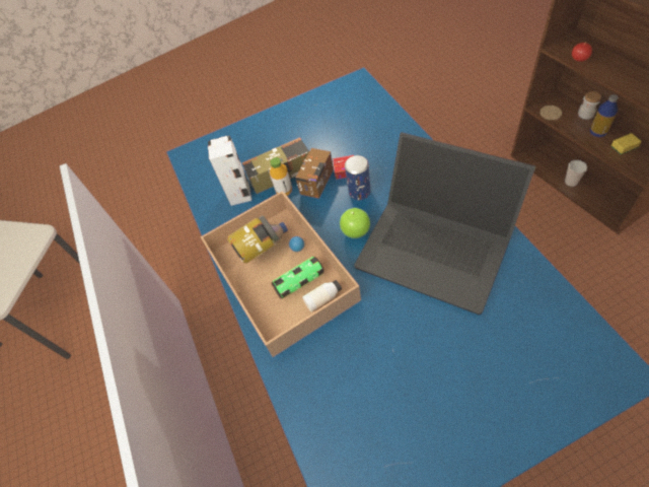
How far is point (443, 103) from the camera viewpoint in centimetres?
278.5

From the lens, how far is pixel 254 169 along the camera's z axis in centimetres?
141.4

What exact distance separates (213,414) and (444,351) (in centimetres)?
110.3

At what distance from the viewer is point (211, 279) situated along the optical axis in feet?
7.582

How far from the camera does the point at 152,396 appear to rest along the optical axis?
126.3 cm

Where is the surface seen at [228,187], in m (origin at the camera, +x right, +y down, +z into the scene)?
(-0.277, -0.163, 1.380)

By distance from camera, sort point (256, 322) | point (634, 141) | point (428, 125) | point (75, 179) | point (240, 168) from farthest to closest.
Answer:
point (428, 125) > point (634, 141) > point (75, 179) > point (240, 168) > point (256, 322)

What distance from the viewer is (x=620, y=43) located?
1.893 meters

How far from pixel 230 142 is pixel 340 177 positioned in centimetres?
34.2

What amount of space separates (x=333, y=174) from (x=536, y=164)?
56.71 inches

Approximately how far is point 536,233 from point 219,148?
158.2 centimetres

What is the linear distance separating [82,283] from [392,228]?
1796 mm

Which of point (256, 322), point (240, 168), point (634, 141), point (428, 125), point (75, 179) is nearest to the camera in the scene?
point (256, 322)

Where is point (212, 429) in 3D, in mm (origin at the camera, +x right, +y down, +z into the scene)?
(-403, 670, 1718)

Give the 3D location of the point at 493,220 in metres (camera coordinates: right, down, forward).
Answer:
(0.434, -0.059, 1.228)

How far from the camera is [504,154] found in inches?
98.75

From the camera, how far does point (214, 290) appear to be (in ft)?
7.457

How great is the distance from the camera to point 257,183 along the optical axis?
142.4 centimetres

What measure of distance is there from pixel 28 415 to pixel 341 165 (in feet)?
5.719

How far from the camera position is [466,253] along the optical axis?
1.231 meters

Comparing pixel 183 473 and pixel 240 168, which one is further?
pixel 240 168

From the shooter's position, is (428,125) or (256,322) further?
(428,125)
